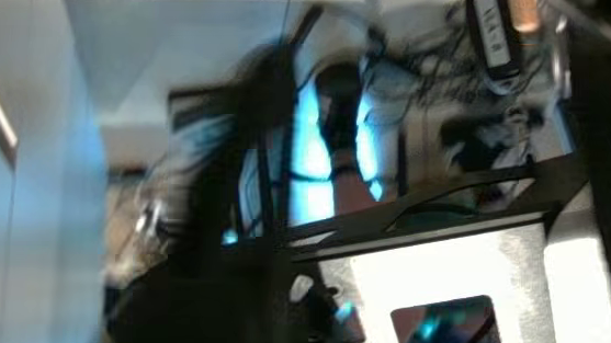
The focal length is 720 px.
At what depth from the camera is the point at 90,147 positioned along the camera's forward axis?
4.565ft

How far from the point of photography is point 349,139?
5.045 ft

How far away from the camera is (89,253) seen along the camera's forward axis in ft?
4.413

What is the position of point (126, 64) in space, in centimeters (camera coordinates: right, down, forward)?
(-33.7, -20.5, 137.8)

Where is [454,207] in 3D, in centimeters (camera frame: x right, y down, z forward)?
(7.2, 1.7, 34.7)

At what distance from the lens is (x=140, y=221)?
2.083 m

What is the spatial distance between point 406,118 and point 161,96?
0.520 meters

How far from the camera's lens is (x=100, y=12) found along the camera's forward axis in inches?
48.40

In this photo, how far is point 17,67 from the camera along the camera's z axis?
80.1 centimetres

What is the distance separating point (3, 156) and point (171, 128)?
88.6cm

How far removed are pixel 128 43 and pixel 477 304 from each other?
3.575ft

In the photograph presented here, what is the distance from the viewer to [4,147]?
75.0cm

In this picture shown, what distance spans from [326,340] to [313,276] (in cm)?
3.6

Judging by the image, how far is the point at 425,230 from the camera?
0.336 meters

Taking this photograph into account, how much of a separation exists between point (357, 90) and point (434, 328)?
111.8 centimetres

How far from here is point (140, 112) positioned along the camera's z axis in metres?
1.550

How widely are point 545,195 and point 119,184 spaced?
163.2cm

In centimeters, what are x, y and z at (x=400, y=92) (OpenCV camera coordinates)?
(19.7, -16.6, 148.2)
